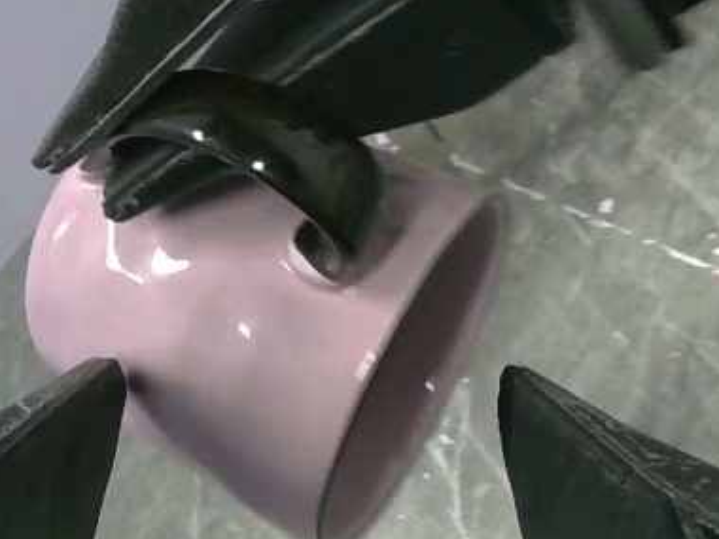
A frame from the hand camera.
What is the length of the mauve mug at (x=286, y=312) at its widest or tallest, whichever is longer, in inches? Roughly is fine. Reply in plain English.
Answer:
4 inches.
